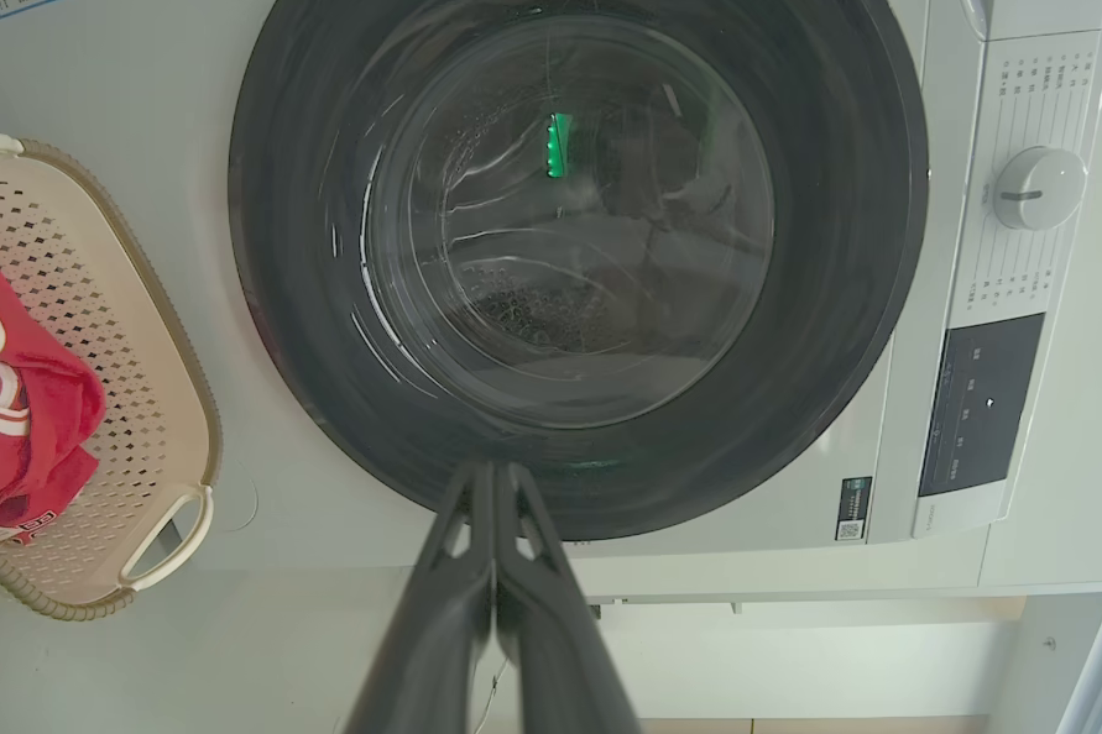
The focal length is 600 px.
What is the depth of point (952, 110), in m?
0.395
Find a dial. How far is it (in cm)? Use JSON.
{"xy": [1038, 197], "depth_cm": 41.5}
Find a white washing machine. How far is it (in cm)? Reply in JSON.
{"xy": [631, 197], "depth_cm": 45.4}
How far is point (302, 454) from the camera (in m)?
0.553
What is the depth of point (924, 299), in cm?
45.2
